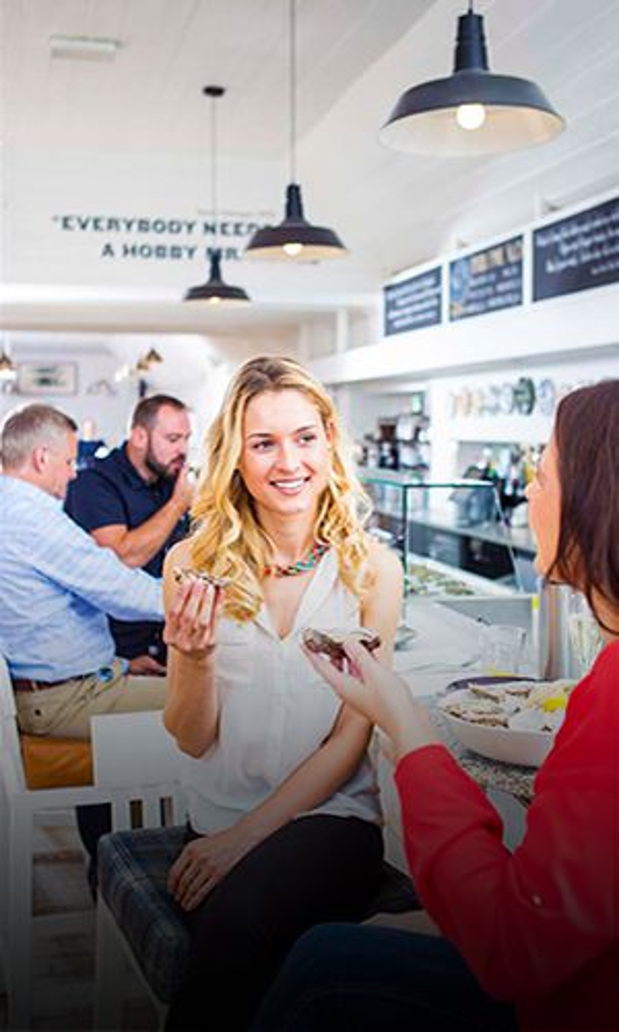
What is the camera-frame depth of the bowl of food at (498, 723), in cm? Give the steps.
Edges: (437, 704), (567, 704)
Actual size across the line of sight ≈ 21.0 cm
Size in the image = 567 - 437 = 130 px
Focal length ≈ 1120 px
Distance = focal length * actual size / size in the image = 1120 * 21.0 / 130 = 180.9 cm
